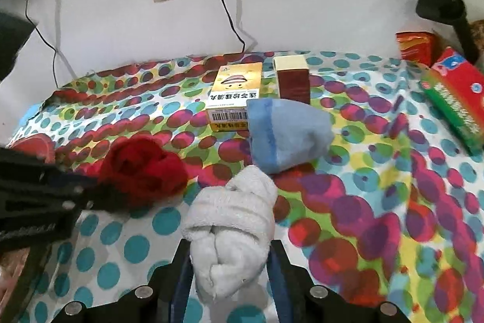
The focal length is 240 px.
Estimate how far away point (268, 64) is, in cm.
29.9
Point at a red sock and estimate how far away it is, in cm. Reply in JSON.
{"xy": [145, 169], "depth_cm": 16.4}
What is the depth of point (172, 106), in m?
0.284
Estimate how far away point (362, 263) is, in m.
0.136
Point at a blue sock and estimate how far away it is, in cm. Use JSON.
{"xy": [288, 136], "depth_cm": 17.2}
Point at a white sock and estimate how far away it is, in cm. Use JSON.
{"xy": [231, 228], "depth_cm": 10.7}
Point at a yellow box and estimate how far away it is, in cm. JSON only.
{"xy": [235, 95], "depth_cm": 21.9}
